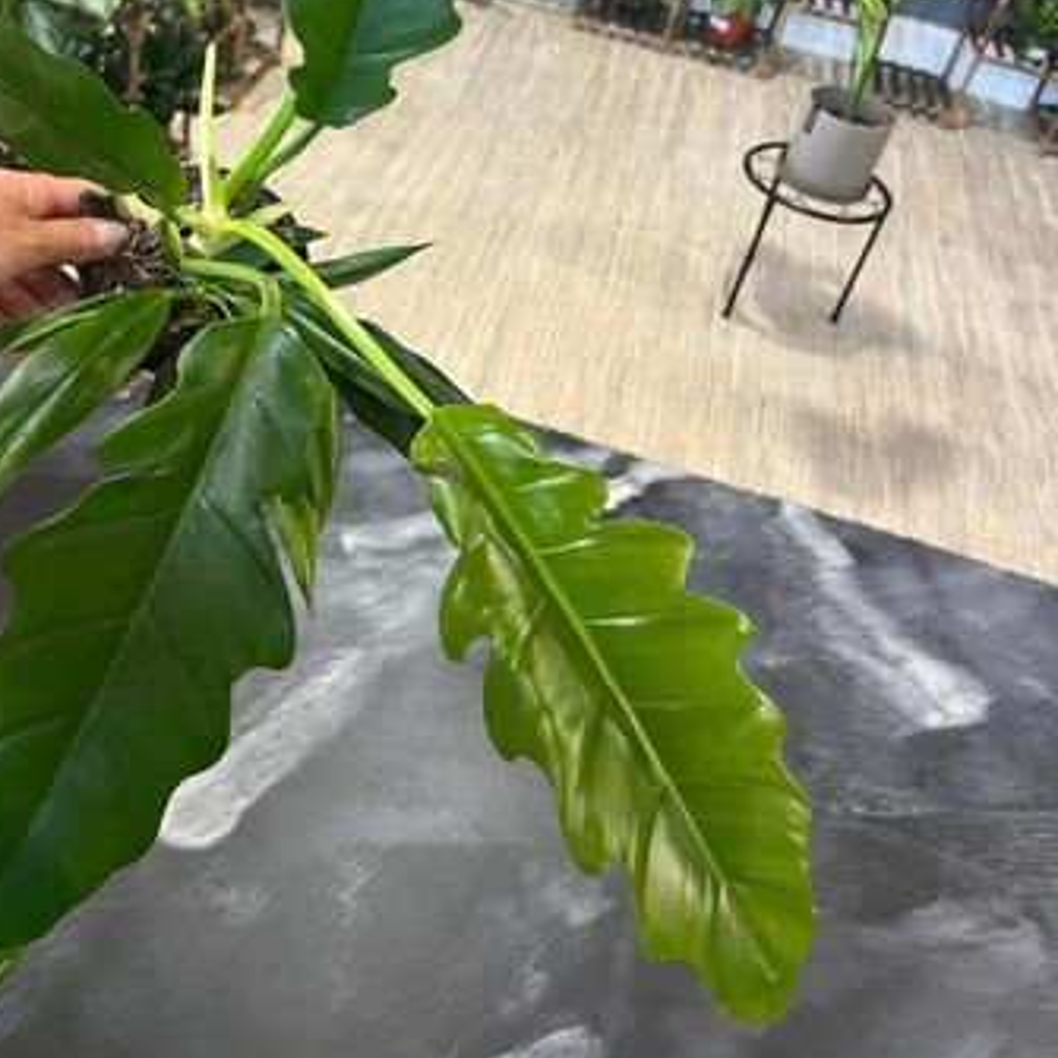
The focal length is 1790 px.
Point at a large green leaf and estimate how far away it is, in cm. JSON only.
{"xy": [131, 636], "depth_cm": 96.1}
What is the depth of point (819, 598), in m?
1.356
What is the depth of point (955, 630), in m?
1.361
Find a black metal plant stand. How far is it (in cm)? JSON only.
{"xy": [810, 206], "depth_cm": 274.1}
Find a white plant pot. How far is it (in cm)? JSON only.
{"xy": [838, 150], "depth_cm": 227.4}
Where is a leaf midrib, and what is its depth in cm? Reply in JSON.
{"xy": [585, 642], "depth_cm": 97.6}
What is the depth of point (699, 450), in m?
2.248
